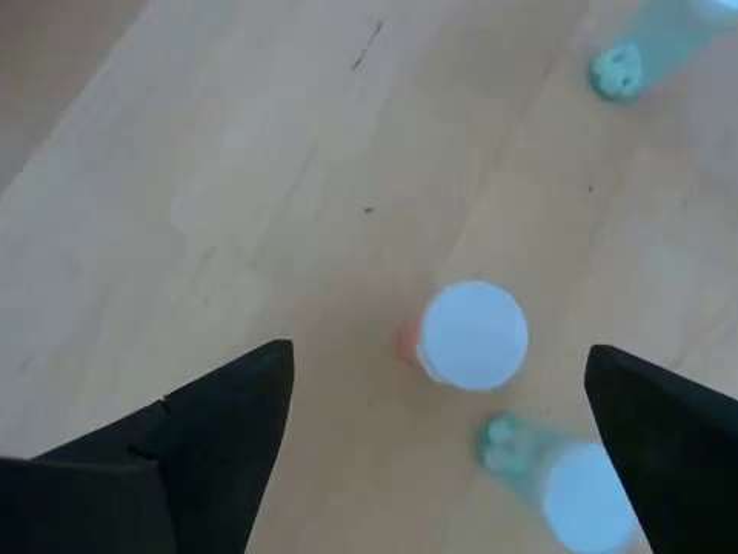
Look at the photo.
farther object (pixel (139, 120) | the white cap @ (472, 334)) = pixel (139, 120)
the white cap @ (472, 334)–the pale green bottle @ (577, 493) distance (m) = 0.046
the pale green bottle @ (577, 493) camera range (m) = 0.117
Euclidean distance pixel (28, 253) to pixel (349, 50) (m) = 0.133
